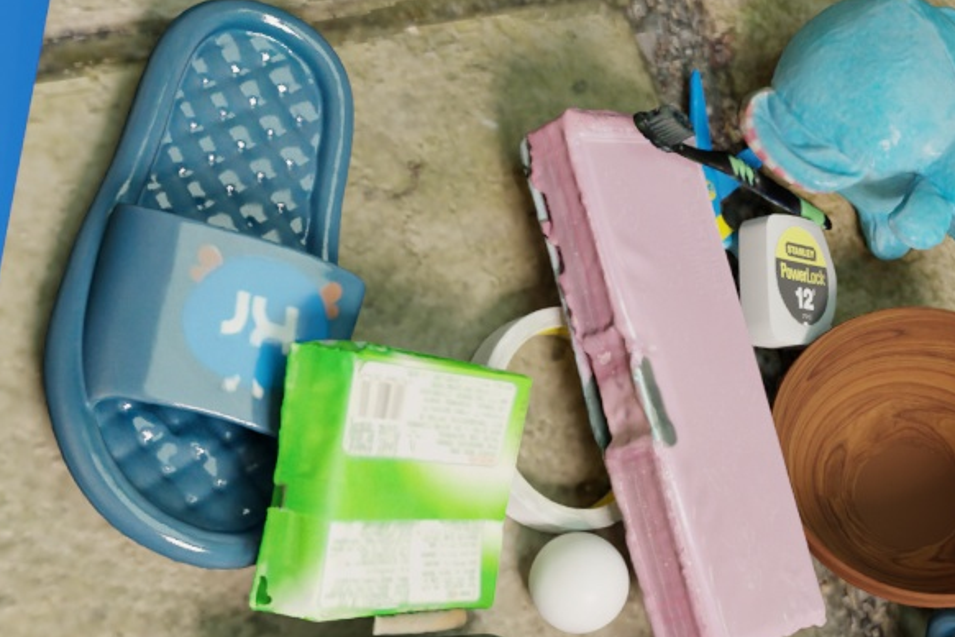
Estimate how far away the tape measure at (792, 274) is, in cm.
71.6
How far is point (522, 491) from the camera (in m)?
0.621
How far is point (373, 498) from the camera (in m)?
0.524
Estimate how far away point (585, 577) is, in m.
0.585
